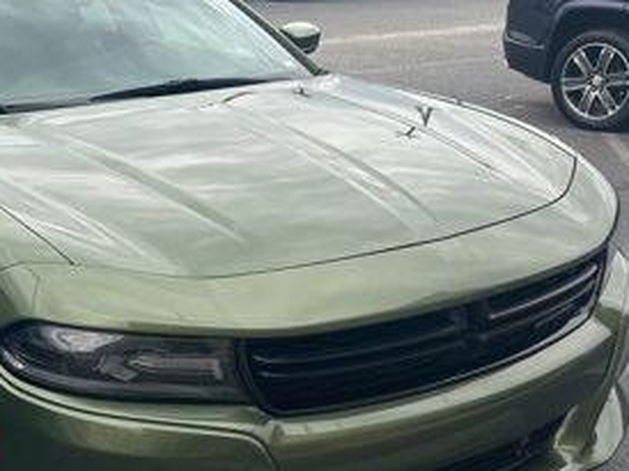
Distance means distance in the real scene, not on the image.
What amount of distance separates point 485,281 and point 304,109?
3.77ft

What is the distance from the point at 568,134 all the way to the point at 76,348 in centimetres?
710

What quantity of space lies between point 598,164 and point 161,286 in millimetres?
5918

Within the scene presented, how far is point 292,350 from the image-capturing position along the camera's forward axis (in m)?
2.23

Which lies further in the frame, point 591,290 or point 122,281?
point 591,290

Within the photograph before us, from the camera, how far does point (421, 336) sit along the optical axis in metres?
2.36

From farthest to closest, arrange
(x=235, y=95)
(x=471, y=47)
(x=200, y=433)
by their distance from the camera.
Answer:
(x=471, y=47) → (x=235, y=95) → (x=200, y=433)

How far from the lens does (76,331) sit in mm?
2205

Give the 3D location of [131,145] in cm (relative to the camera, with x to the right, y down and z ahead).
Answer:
(-50, -24, 293)

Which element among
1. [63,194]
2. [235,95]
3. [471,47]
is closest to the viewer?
[63,194]

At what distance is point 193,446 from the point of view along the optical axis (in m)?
2.17

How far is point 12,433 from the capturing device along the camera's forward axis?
2261 mm

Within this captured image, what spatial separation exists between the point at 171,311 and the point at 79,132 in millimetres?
1033

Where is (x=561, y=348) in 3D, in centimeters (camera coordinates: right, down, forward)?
(59, 27, 270)

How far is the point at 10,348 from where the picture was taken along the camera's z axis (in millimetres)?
2269

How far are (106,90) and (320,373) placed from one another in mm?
1558

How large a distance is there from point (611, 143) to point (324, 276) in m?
6.59

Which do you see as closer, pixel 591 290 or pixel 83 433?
pixel 83 433

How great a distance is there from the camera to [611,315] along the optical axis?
289 centimetres

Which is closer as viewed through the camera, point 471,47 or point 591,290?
point 591,290

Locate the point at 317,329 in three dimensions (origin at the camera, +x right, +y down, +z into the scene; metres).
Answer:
(0.00, 0.19, 2.20)

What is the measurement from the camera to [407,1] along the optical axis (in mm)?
22410

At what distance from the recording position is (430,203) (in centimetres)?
267
